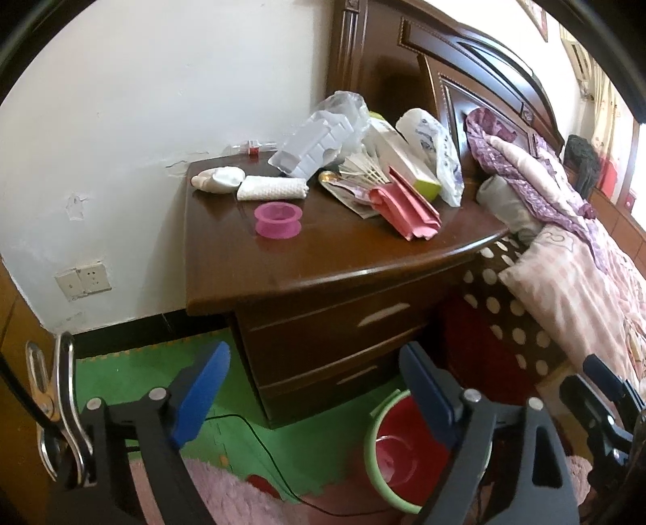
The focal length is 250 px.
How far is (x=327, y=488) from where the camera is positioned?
1.386 ft

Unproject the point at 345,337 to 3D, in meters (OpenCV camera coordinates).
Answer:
(0.045, 0.085, 0.329)

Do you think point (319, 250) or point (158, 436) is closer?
point (158, 436)

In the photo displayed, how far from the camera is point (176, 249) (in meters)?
0.524

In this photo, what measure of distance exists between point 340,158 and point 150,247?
1.530 feet

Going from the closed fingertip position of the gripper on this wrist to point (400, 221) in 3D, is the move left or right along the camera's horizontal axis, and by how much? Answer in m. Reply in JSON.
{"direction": "right", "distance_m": 0.087}

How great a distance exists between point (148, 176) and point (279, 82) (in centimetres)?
32.4

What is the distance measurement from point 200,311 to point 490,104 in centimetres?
85.1

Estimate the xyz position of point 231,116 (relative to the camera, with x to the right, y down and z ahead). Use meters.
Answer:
(-0.159, -0.311, 0.396)

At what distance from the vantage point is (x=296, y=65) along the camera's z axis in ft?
1.206

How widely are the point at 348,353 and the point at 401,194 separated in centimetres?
25.6

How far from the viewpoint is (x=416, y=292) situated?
33.4 cm

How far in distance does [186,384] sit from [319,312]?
0.634 ft

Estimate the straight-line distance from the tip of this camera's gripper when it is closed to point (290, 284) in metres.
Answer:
0.055

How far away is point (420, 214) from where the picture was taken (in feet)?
0.725

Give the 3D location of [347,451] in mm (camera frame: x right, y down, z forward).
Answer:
(87, 438, 498)

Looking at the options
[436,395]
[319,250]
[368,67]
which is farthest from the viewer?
[368,67]

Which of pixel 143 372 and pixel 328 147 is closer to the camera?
pixel 328 147

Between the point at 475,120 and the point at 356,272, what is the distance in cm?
57.8

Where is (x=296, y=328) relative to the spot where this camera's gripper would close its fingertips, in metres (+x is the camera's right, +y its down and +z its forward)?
(-0.017, 0.022, 0.131)

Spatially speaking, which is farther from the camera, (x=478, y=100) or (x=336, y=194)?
(x=478, y=100)

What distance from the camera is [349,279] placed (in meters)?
0.189

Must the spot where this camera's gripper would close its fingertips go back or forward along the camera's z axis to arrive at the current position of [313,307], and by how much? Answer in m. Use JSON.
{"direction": "forward", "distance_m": 0.118}

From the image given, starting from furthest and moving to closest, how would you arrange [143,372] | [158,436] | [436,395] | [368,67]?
[143,372], [368,67], [436,395], [158,436]

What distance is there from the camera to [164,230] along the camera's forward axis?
0.481 meters

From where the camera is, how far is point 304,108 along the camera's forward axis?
441mm

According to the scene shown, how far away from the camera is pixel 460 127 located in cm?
41.5
